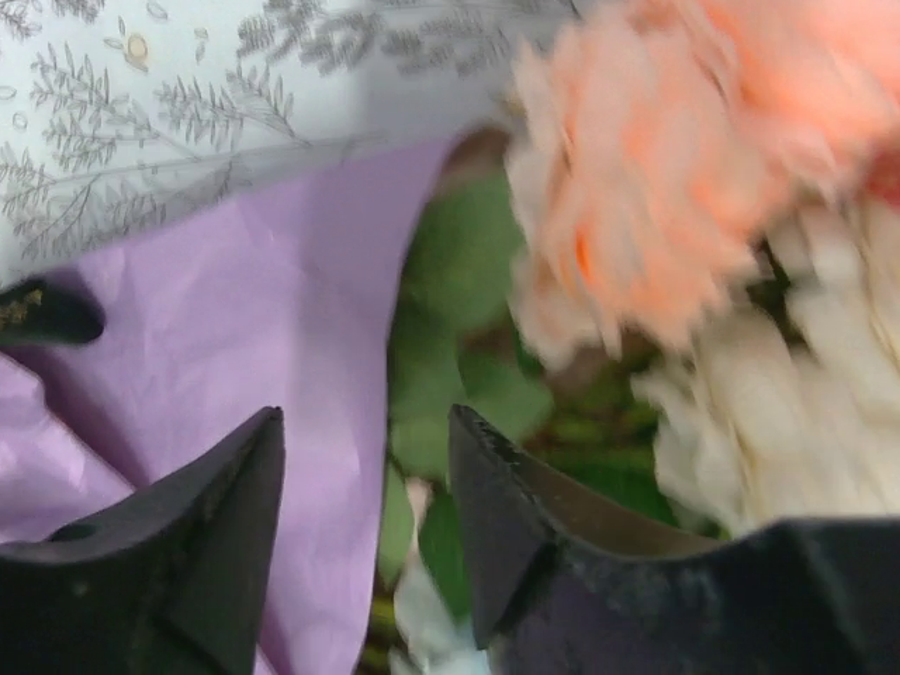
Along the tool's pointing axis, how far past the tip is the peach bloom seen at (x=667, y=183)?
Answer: About 17 mm.
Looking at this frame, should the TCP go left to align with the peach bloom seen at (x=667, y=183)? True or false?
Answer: False.
